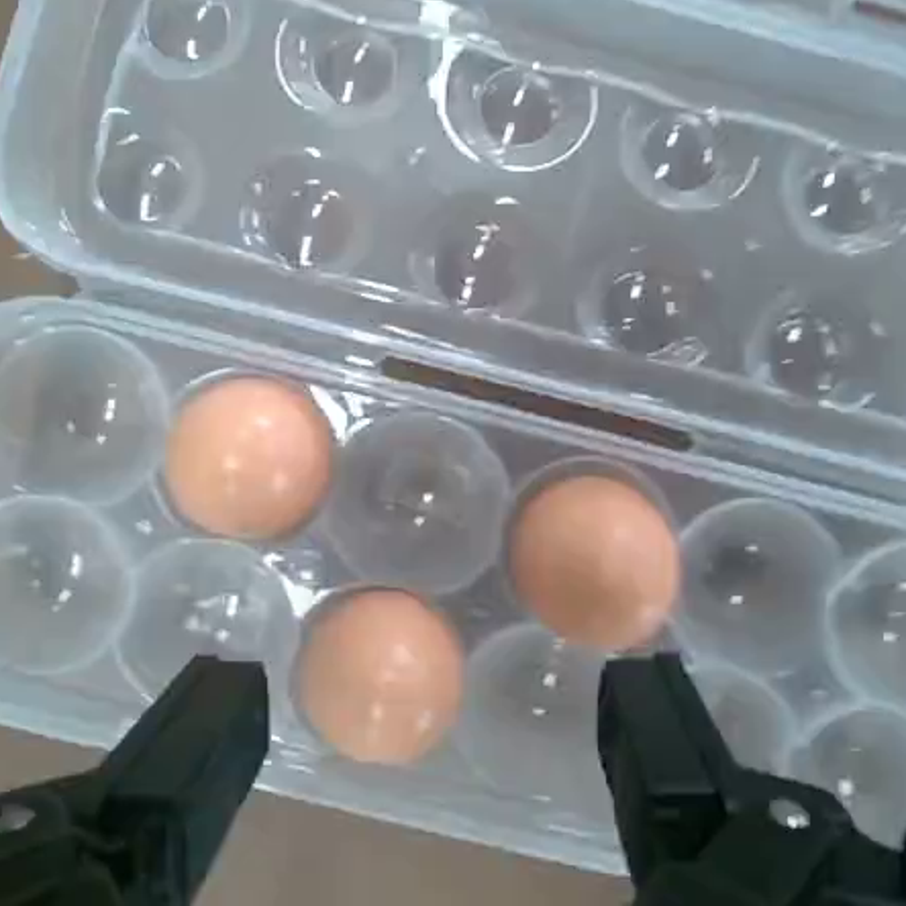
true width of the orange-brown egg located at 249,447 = 4.0 cm
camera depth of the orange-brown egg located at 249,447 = 19.0 cm
